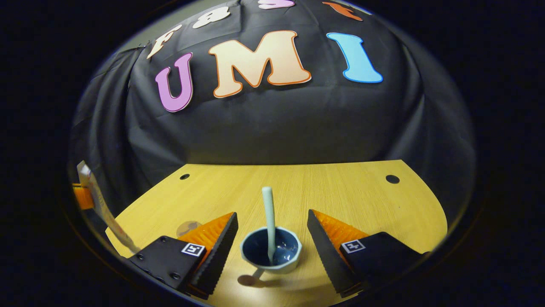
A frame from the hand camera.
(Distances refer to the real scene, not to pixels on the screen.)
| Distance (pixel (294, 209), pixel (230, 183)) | 25.8 cm |
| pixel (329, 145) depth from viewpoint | 47.4 cm |
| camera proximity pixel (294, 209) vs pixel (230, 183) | pixel (294, 209) |
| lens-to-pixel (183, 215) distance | 30.4 cm |
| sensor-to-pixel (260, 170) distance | 52.7 cm |
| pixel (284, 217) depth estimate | 29.1 cm |
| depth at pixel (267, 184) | 43.2 cm |
